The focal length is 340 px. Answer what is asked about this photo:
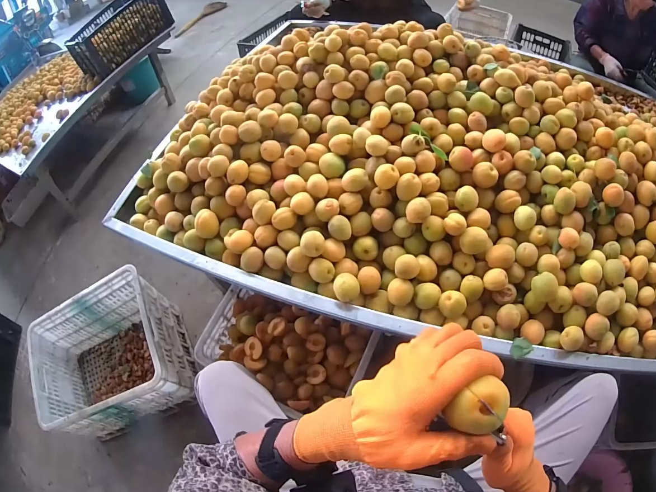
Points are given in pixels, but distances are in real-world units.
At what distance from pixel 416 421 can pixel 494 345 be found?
336 mm

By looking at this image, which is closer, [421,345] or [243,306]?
[421,345]

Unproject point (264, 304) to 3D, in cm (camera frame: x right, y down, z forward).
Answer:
(-15.2, 14.0, 80.2)

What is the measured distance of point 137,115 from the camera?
148.0cm

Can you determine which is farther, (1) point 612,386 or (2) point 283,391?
(2) point 283,391

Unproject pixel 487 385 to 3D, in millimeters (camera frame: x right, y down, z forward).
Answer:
(100, 93, 192)

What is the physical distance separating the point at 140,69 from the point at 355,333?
6.074 ft

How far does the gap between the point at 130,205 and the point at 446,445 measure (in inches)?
31.13

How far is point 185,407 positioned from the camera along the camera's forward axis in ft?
2.73

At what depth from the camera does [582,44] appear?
93.2cm

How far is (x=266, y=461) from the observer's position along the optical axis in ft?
0.84

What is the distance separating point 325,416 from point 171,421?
34.17 inches

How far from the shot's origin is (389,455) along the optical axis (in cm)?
19.6

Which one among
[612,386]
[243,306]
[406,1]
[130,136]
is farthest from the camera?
[130,136]

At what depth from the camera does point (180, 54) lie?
6.213ft

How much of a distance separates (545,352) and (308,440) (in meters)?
0.41

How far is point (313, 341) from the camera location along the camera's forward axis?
28.07 inches

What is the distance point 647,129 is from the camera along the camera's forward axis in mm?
438

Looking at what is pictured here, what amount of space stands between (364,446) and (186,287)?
0.99m

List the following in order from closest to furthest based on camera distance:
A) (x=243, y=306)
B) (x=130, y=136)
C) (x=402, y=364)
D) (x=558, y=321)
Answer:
(x=402, y=364) → (x=558, y=321) → (x=243, y=306) → (x=130, y=136)

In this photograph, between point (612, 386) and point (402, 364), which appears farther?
point (612, 386)

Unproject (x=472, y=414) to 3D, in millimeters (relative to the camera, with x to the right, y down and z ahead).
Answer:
(89, 111, 188)

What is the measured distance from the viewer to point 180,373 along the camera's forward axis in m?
0.78
